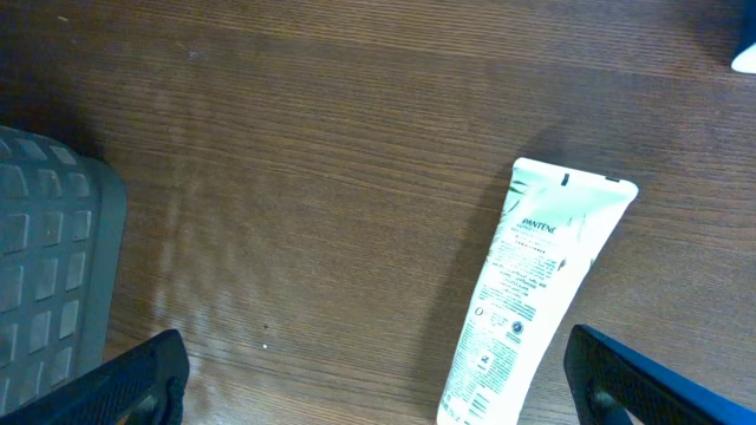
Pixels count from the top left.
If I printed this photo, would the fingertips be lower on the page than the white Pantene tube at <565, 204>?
yes
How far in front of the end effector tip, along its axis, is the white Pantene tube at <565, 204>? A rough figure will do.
14 centimeters
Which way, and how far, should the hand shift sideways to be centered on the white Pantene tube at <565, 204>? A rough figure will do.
right: 11 centimeters
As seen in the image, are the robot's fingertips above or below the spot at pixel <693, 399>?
above
